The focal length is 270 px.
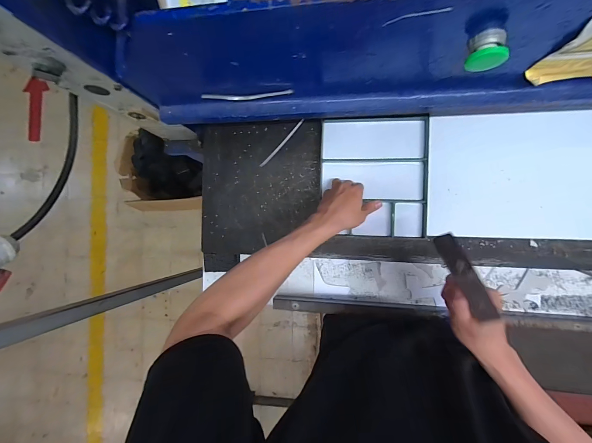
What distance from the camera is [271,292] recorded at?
0.381 m

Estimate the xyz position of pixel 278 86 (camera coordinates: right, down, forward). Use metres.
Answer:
(-0.027, -0.205, 0.411)

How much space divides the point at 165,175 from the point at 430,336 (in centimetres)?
145.4

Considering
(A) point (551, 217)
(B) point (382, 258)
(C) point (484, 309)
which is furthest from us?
(A) point (551, 217)

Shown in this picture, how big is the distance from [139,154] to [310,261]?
1.260m

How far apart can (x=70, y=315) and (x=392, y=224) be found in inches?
24.62

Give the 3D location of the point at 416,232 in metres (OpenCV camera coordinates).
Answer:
(0.236, 0.022, 0.532)

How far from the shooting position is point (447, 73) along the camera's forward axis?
0.367 meters

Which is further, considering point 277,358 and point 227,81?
point 277,358

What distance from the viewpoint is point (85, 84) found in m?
0.417

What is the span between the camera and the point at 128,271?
6.062 ft

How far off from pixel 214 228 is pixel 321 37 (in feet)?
1.426

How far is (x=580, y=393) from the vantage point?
50.15 inches

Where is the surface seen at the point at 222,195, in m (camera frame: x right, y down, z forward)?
(-0.170, -0.060, 0.621)

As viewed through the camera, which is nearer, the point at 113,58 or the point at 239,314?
the point at 239,314

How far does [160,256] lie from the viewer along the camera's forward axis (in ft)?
5.611

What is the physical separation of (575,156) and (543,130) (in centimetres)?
18.0

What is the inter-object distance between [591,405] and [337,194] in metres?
1.768

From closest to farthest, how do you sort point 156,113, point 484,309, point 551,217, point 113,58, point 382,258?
point 484,309 → point 113,58 → point 156,113 → point 382,258 → point 551,217

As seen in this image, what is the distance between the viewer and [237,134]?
24.02 inches

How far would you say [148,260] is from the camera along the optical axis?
1756 millimetres

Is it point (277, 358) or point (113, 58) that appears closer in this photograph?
point (113, 58)

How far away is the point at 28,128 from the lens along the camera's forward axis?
1923 mm
